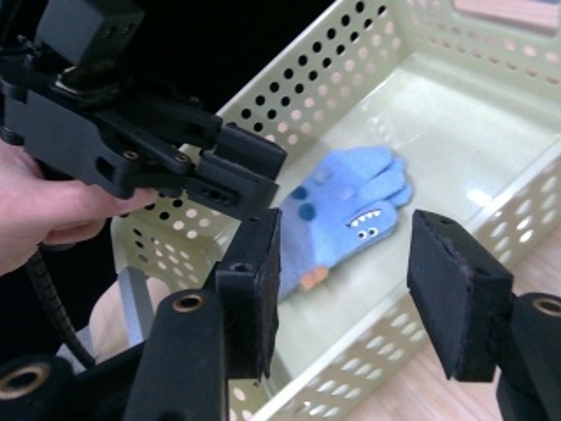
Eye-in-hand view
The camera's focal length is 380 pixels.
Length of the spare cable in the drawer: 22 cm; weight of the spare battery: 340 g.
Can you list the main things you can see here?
A blue glove, a plastic basket, black grippers, a hand

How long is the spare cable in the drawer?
The spare cable is 22 cm long.

From the camera, how far is the basket wall at 551,149?
approx. 0.138 m

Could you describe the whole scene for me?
A blue glove with a cartoon face lies in a pale plastic basket with holes in its sides. Black gripper parts reach in from the left and the bottom of the view, and a person's hand is at the left. Part of a light wood-look surface shows at the lower right, while the upper left background is dark.

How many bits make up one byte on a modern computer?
Eight bits

Is the surface at 475,392 set back farther from the camera than the glove at 340,211?
no

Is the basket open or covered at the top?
The basket is open at the top.

